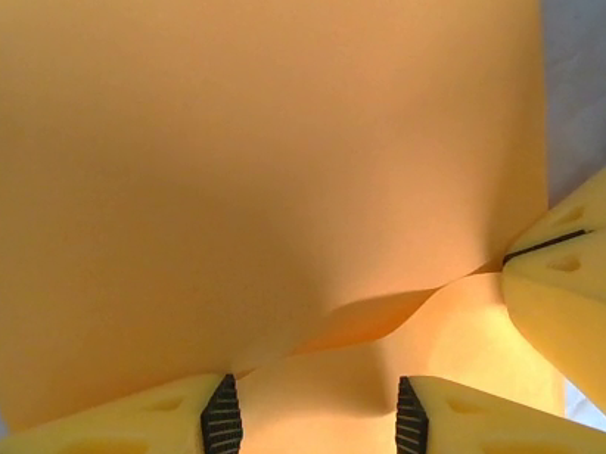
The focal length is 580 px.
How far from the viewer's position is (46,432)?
7.3 cm

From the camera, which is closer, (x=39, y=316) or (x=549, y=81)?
(x=39, y=316)

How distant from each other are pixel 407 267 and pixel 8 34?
0.232 feet

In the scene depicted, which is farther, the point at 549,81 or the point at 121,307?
the point at 549,81

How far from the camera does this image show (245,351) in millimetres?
94

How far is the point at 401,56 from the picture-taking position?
0.297 feet

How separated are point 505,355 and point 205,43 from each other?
84 mm

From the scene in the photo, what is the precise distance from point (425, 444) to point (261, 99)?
53 mm

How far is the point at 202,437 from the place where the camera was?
0.080 meters

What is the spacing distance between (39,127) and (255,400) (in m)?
0.054

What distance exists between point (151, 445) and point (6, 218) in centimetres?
3.4

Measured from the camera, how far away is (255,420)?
0.321 ft

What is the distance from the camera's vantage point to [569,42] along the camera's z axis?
104mm

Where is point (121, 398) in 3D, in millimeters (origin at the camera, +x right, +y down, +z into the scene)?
(-27, 25, 88)

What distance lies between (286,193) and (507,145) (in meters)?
0.044

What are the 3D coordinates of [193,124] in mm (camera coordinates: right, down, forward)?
(-15, -14, 81)

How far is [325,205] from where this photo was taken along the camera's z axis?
3.65 inches

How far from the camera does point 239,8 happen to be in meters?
0.078

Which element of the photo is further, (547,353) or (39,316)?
(547,353)

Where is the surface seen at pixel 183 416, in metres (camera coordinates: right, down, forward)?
(-0.015, 0.024, 0.077)

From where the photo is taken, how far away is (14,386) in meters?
0.081
